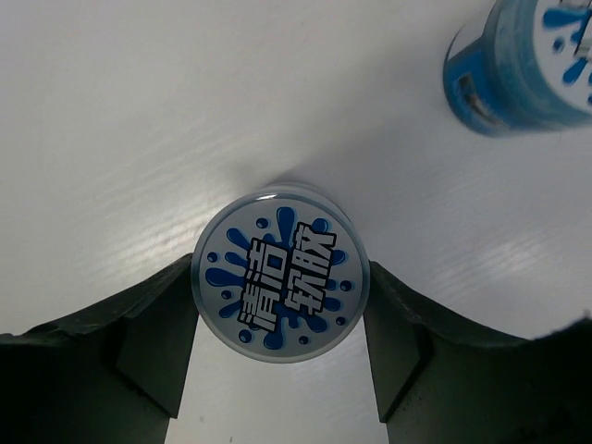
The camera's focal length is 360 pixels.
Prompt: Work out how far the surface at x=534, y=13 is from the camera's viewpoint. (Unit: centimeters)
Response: roughly 11.3 cm

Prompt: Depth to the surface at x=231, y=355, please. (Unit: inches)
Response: roughly 8.2 in

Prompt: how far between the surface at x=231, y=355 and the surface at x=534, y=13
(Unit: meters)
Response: roughly 0.204 m

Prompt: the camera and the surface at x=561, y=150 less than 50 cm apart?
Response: yes

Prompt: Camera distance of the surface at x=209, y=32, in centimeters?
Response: roughly 18.0 cm

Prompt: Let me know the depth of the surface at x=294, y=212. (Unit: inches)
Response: roughly 4.8 in

